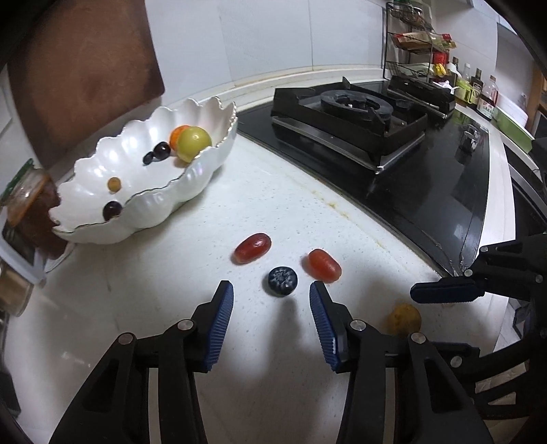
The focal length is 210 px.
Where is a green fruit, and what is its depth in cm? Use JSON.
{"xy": [192, 139], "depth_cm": 22.7}
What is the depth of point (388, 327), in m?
0.118
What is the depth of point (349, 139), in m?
0.218
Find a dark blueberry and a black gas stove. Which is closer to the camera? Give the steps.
Dark blueberry: pixel (282, 278), depth ≈ 14.7 cm
Black gas stove: pixel (338, 131), depth ≈ 22.4 cm
Depths: 14.7 < 22.4
Closer: dark blueberry
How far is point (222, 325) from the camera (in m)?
0.093
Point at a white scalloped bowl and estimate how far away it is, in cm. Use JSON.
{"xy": [152, 190], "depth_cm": 13.7}
